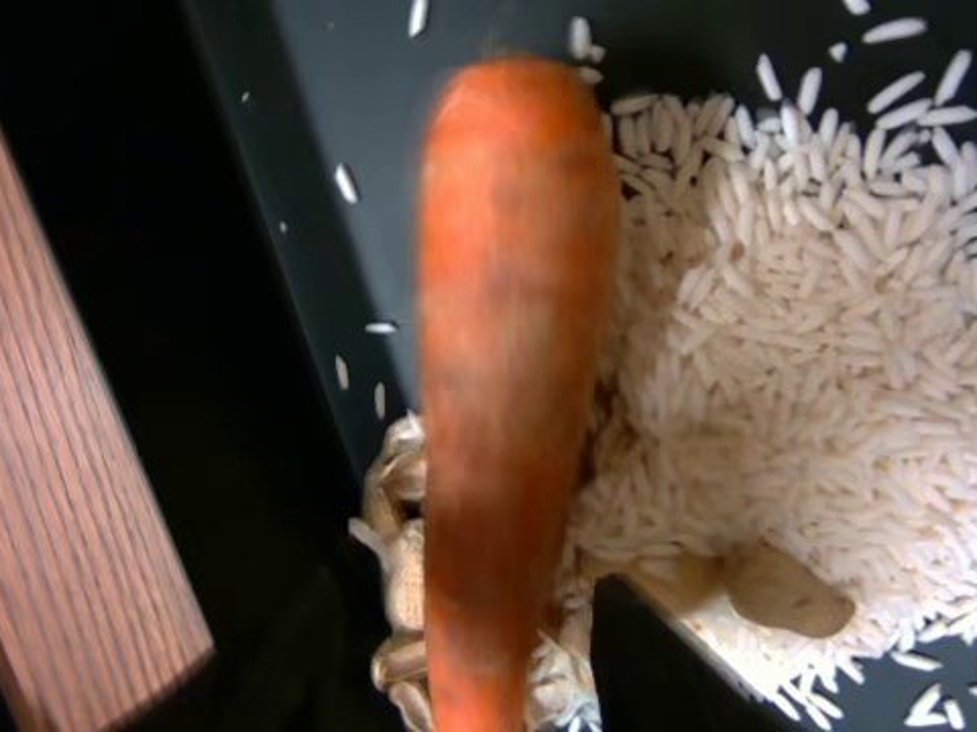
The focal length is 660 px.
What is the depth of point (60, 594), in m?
0.190
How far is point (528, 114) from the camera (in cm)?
8.2
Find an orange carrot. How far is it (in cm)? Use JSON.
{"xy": [505, 387], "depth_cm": 9.1}
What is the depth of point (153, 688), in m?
0.188
